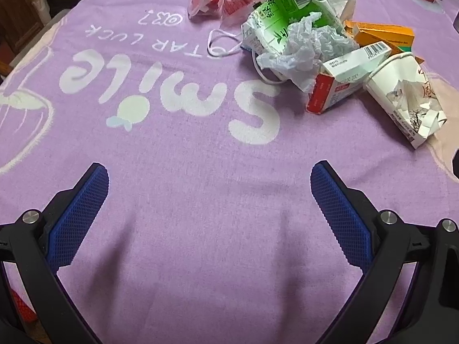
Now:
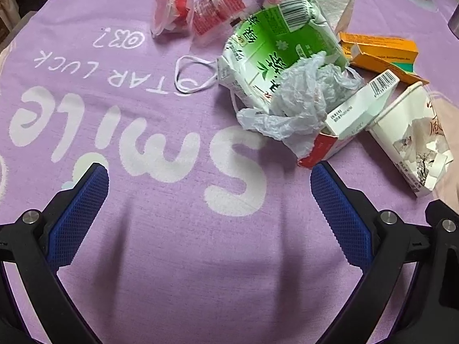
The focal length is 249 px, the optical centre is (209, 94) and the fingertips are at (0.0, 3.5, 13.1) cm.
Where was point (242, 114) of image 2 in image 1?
[259, 57]
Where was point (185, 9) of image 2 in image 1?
out of view
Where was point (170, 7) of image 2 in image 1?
out of view
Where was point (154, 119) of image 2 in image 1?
[190, 72]
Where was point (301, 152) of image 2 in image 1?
[305, 87]
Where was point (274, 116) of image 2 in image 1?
[283, 55]
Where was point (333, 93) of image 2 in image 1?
[331, 48]
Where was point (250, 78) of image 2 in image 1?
[268, 41]
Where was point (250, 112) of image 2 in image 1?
[265, 55]
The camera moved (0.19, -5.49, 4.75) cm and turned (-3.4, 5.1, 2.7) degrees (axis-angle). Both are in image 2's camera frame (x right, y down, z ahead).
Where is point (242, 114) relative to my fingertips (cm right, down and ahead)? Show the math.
Match in image 1: (259, 57)
Lens distortion: small
Corrected for the turn = (259, 57) rotated by (3.4, -5.1, -2.7) degrees = (235, 41)
Parallax in y = 41 - 114 = -73 px
Pixels from centre = 41 - 94 = -53 px
Depth = (focal length * move down - pixels from centre * move ahead) / parallax = (249 * (-5.49) - (-53) * 4.75) / (-73) = (-1367.01 - (-251.75)) / (-73) = -1115.26 / (-73) = 15.3 cm
Right of the camera = (x - centre x) * depth / focal length = (242 - 209) * 15.3 / 249 = 2.0 cm
Down from the camera = (y - centre y) * depth / focal length = (114 - 94) * 15.3 / 249 = 1.2 cm
From the fingertips = (right, down, depth) - fingertips = (2.0, 1.2, 15.3) - (0.0, 3.5, 13.1) = (2.0, -2.3, 2.2) cm
If I closed now, would that point be between the fingertips? no
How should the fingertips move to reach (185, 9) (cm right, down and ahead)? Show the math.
Match in image 1: out of view, so can't triangulate
Depth by eye ≈ 23.8 cm
Right of the camera ≈ -2.4 cm
Down from the camera ≈ -8.4 cm
From the fingertips = (right, down, depth) - fingertips = (-2.4, -8.4, 23.8) - (0.0, 3.5, 13.1) = (-2.4, -11.9, 10.7) cm
If I closed now, would that point be between the fingertips? no
